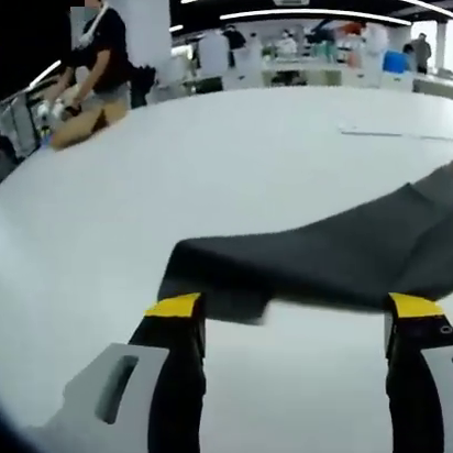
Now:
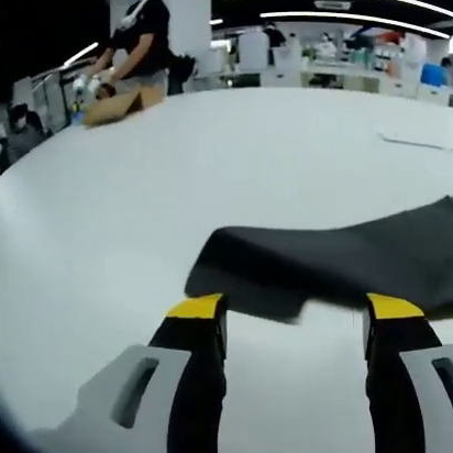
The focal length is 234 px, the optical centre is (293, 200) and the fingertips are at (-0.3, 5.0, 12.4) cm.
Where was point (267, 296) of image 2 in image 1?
[230, 300]
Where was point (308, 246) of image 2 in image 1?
[267, 249]
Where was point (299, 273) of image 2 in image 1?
[260, 275]
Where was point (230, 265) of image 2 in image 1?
[195, 275]
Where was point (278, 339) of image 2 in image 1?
[244, 339]
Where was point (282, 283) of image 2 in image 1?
[244, 286]
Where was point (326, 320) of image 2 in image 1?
[290, 319]
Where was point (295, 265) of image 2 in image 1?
[256, 269]
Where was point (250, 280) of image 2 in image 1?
[215, 287]
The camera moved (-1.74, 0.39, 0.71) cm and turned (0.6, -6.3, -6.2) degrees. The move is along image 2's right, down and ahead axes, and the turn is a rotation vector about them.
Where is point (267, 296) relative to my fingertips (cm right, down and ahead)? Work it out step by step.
In image 1: (230, 300)
Lens distortion: too large to triangulate
Depth ~ 15.6 cm
Right of the camera ~ -1.9 cm
Down from the camera ~ 6.8 cm
From the fingertips = (right, down, depth) - fingertips = (-1.9, 6.8, 15.6) - (-0.3, 5.0, 12.4) = (-1.6, 1.8, 3.2) cm
Between the fingers? no
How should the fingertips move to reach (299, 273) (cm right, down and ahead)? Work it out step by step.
In image 1: (260, 275)
Lens distortion: too large to triangulate
Depth ~ 16.5 cm
Right of the camera ~ 0.4 cm
Down from the camera ~ 5.3 cm
From the fingertips = (right, down, depth) - fingertips = (0.4, 5.3, 16.5) - (-0.3, 5.0, 12.4) = (0.7, 0.3, 4.1) cm
Between the fingers? no
